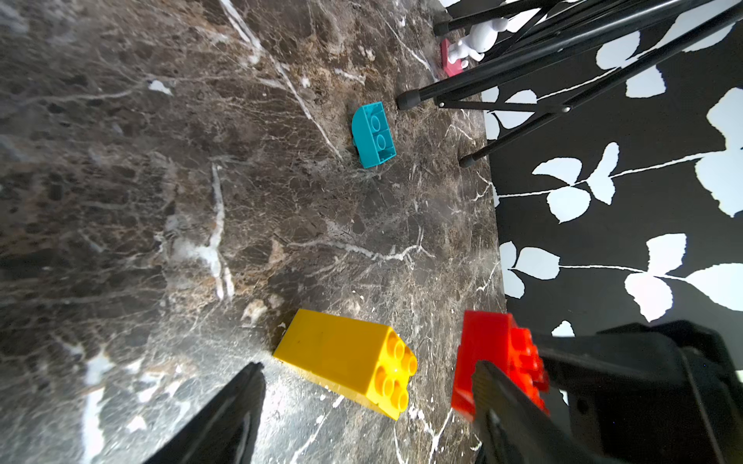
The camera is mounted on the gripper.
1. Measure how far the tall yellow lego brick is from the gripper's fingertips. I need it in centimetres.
The separation between the fingertips and the tall yellow lego brick measures 4.0 centimeters.
